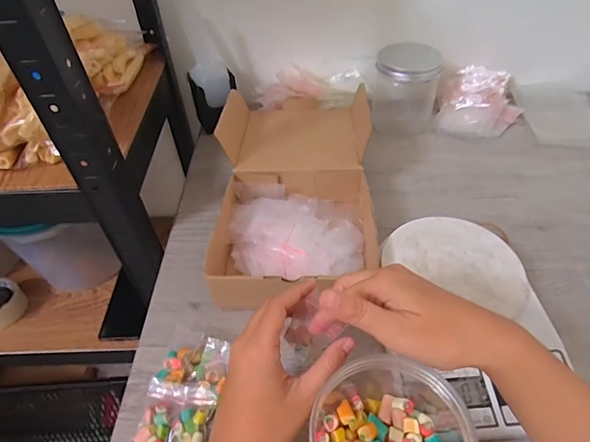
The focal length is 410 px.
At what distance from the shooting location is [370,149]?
0.60 meters

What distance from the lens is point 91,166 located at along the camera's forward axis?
0.41 m

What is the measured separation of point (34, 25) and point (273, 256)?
28.6 cm

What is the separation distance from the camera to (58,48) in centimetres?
34.2

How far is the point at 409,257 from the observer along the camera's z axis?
0.42 m

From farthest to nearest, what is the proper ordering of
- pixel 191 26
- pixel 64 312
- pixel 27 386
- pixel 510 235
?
1. pixel 27 386
2. pixel 64 312
3. pixel 191 26
4. pixel 510 235

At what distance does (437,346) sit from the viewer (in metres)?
0.25

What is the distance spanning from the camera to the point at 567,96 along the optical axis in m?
0.66

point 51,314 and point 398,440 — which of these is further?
point 51,314

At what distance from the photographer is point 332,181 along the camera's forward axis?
1.647 ft

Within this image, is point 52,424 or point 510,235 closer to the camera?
point 510,235

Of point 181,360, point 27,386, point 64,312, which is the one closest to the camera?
point 181,360

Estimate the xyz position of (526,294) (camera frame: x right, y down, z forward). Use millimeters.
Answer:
(218, 69, 390)

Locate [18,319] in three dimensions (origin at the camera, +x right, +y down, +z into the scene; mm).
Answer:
(-519, 185, 776)

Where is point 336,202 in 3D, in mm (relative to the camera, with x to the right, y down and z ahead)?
(52, -24, 516)

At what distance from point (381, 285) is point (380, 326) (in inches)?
1.34

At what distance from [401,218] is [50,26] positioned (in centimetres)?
40.1

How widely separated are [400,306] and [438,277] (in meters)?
0.16

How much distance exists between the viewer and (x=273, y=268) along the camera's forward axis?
438mm

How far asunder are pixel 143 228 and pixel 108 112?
14.6 cm

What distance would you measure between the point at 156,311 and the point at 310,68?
450 millimetres

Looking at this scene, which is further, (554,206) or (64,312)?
(64,312)

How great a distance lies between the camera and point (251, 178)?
499 millimetres
